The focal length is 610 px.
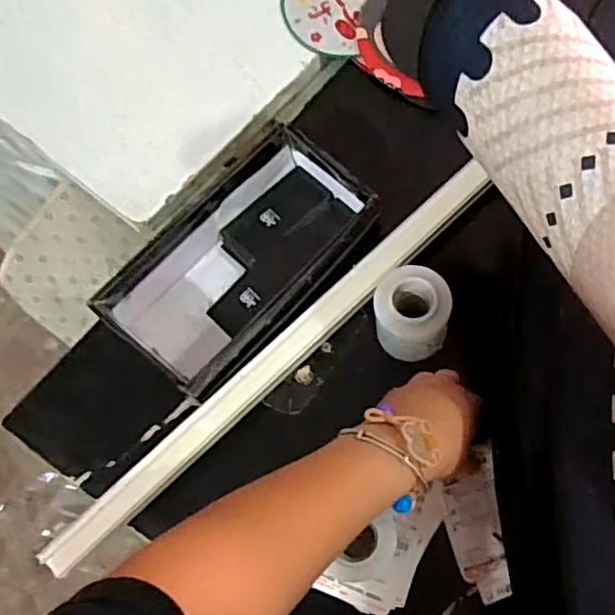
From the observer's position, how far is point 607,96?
0.323 meters

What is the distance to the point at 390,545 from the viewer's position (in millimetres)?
402

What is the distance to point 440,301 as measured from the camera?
466 millimetres

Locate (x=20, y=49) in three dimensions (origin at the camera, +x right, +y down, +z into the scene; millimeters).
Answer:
(-254, -232, 696)

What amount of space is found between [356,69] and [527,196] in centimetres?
33.4

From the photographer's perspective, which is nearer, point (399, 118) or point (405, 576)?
point (405, 576)

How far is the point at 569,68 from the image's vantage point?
0.332 meters

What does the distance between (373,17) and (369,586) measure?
1.735 ft

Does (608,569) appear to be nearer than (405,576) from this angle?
Yes

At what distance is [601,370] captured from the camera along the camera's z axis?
356mm

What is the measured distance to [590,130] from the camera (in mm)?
319

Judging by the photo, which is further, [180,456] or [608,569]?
[180,456]

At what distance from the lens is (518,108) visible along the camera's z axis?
343 millimetres

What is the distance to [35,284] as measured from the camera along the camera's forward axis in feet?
3.277

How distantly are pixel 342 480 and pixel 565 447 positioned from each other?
0.139 m

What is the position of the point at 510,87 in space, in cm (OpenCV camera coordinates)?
(11.6, -12.0, 34.7)

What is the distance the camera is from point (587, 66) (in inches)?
13.06

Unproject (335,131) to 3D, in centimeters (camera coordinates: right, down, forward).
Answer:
(3.4, -16.0, 61.8)

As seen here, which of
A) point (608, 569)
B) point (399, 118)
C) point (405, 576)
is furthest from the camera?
point (399, 118)

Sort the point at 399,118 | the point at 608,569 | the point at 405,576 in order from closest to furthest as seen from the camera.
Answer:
1. the point at 608,569
2. the point at 405,576
3. the point at 399,118

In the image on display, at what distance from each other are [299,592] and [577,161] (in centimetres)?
27.9

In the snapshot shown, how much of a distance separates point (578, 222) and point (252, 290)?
0.298 meters

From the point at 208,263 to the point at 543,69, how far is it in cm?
32.5
